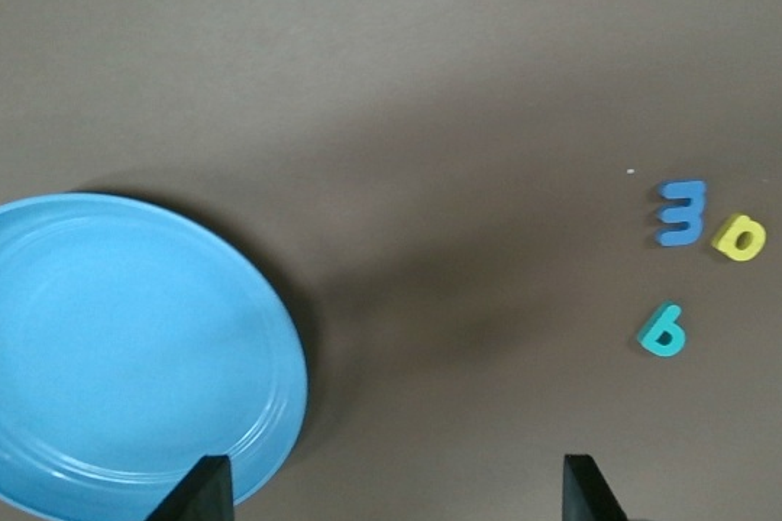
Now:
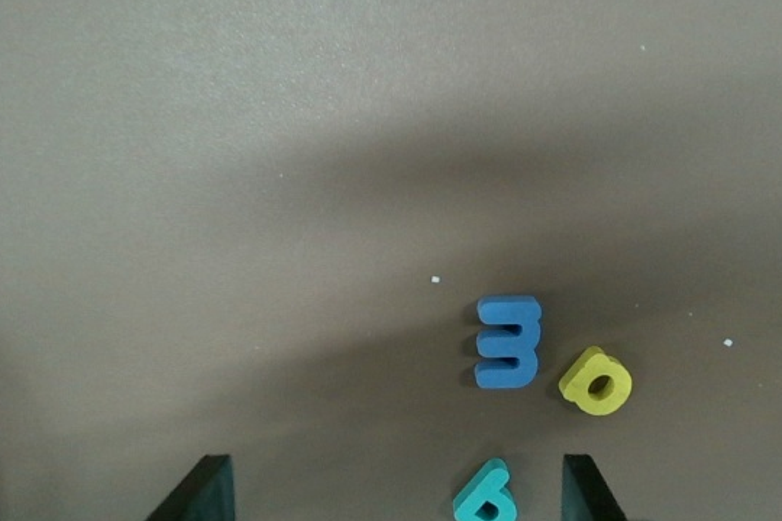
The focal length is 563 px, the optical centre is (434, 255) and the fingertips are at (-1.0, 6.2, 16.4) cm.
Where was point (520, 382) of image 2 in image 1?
[690, 239]
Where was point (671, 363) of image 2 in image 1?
out of view
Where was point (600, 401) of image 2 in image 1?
[743, 250]
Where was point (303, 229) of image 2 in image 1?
[531, 139]
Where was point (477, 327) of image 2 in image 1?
[660, 202]
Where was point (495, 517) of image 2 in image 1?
[670, 342]
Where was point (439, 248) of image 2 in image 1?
[633, 148]
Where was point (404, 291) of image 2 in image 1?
[607, 180]
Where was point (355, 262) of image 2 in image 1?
[574, 162]
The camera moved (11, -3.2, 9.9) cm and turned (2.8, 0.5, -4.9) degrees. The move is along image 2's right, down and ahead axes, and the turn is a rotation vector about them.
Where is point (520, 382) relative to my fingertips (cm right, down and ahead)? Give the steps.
Same point in image 1: (690, 239)
Lens distortion: small
Without the rotation = (690, 239) rotated by (-2.8, -0.5, 4.9) degrees = (684, 288)
Parallax in x = 684 − 520 = 164 px
Pixels from centre = 684 − 434 = 250 px
Depth = (focal length × move right − pixels from centre × move ahead) / parallax = (563 × 11 − 250 × 9.9) / 164 = (6193 − 2475) / 164 = 3718 / 164 = 22.7 cm
Right of the camera = (x − centre x) × depth / focal length = (520 − 434) × 22.7 / 563 = 3.5 cm
Down from the camera = (y − centre y) × depth / focal length = (382 − 255) × 22.7 / 563 = 5.1 cm
Offset = (right, down, depth) − fingertips = (3.5, 5.1, 22.7) − (-1.0, 6.2, 16.4) = (4.5, -1.1, 6.3) cm
Would closing now pinch that exact spot? no
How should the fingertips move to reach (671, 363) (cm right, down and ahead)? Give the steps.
Same point in image 1: out of view, so can't triangulate
Depth by eye ≈ 23.1 cm
Right of the camera = (x − centre x) × depth / focal length = (671 − 434) × 23.1 / 563 = 9.7 cm
Down from the camera = (y − centre y) × depth / focal length = (363 − 255) × 23.1 / 563 = 4.4 cm
Offset = (right, down, depth) − fingertips = (9.7, 4.4, 23.1) − (-1.0, 6.2, 16.4) = (10.7, -1.8, 6.7) cm
Would closing now pinch that exact spot? no
